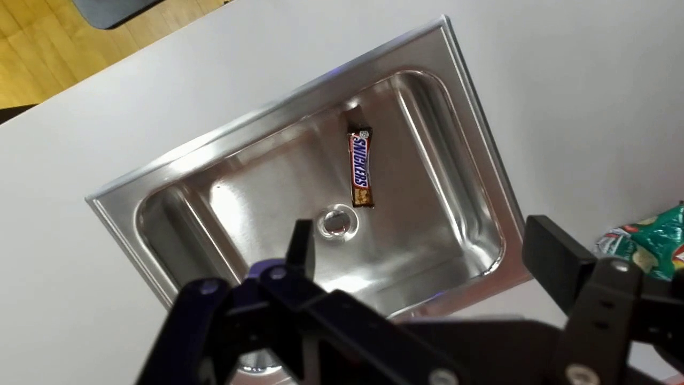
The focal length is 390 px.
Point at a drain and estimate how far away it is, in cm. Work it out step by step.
Pixel: (338, 220)
Edges: (337, 239), (338, 203)
Size in the image = √((338 − 337)² + (239 − 203)²) = 36 px
Actual size ≈ 6.0 cm
Depth = focal length × actual size / size in the image = 390 × 6.0 / 36 = 65.0 cm
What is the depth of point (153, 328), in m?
0.546
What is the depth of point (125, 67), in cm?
43.1
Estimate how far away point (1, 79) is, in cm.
126.6
